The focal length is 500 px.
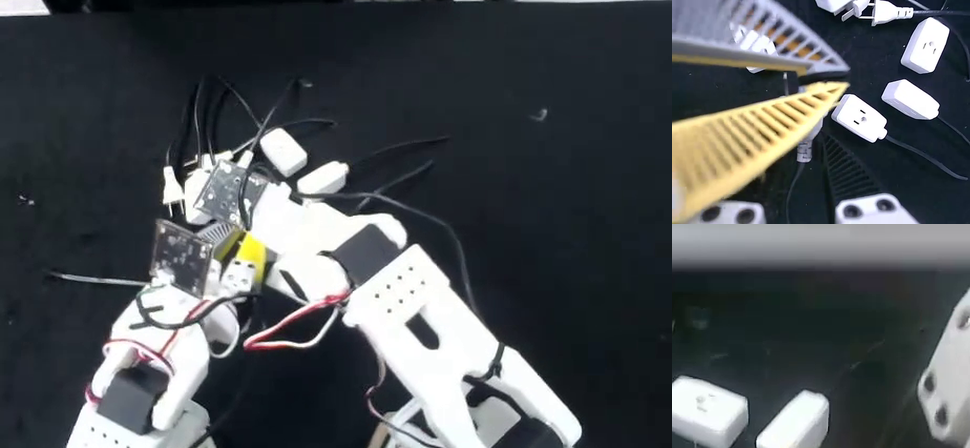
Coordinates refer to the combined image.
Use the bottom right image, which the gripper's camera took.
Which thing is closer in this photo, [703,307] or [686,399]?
[686,399]

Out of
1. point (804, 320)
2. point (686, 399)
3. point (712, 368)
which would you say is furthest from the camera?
point (804, 320)

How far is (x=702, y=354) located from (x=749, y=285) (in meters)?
0.092

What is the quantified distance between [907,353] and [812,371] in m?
0.073

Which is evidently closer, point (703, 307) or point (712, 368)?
point (712, 368)

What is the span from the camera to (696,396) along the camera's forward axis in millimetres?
286

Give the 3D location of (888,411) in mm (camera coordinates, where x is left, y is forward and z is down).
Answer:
(-43, 317, 48)

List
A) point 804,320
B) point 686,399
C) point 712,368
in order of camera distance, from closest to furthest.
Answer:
point 686,399, point 712,368, point 804,320

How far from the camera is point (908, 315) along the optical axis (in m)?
0.400

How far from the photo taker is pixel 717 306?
38.7 cm

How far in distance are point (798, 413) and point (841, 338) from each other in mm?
111

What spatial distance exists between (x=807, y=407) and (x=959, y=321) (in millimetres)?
181

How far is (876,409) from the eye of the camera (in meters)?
0.318

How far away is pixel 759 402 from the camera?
12.29 inches

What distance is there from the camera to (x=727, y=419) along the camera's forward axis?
0.275 metres

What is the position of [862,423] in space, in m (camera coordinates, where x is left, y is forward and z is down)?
(-0.026, 0.307, 0.054)

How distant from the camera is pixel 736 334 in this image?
1.189 ft

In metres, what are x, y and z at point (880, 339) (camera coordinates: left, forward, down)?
(-0.044, 0.373, 0.003)

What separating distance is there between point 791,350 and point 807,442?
0.333 feet

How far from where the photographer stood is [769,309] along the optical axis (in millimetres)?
389

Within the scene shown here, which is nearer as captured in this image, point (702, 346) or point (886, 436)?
point (886, 436)

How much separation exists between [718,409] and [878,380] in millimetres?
115

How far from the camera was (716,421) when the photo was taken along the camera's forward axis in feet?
0.899
